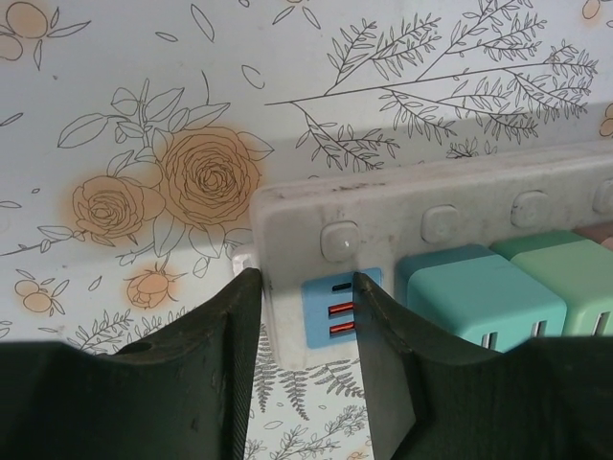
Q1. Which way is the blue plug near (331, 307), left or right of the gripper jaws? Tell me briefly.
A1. To line up with the blue plug near (331, 307), the gripper must shift right.

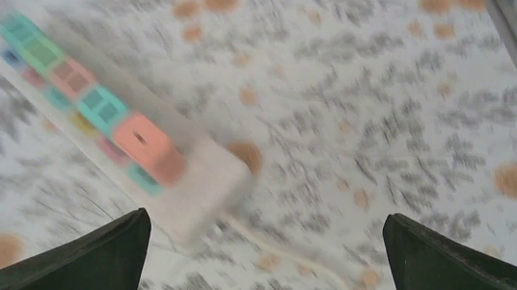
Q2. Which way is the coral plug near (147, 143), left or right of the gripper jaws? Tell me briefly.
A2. To line up with the coral plug near (147, 143), the gripper must shift left.

